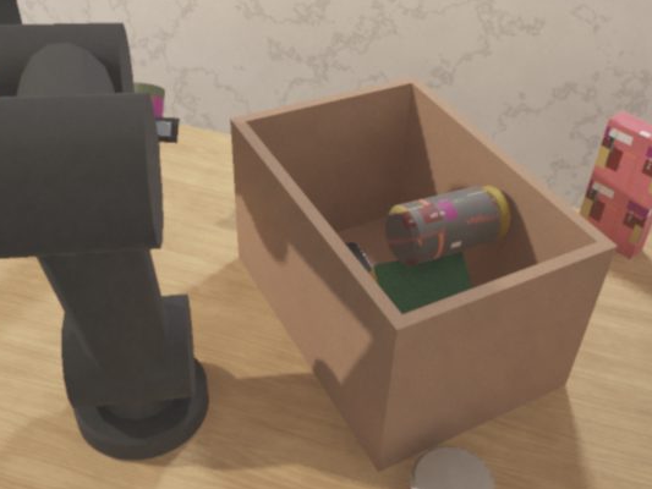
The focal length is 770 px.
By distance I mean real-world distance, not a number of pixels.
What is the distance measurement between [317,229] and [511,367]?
256 mm

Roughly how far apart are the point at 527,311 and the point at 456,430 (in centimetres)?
17.2

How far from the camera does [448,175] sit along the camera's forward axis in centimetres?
98.1

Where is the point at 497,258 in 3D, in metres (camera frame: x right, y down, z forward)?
(0.210, 0.017, 0.934)

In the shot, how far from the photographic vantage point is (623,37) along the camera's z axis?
123.3cm

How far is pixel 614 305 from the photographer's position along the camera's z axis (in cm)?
100.9

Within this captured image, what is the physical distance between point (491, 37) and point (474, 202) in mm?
563

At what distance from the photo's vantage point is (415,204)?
829mm

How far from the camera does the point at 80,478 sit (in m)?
0.80

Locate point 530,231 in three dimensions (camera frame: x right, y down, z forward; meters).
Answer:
(0.231, -0.015, 0.859)

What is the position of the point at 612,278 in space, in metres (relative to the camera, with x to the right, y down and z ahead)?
(0.397, 0.047, 1.050)

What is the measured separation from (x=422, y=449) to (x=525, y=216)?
28.2 centimetres

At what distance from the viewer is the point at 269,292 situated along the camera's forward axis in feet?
3.20

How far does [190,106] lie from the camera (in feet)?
5.24

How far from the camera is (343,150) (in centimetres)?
101.4

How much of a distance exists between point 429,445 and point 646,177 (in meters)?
0.47

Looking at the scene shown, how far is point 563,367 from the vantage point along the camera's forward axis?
0.87 m
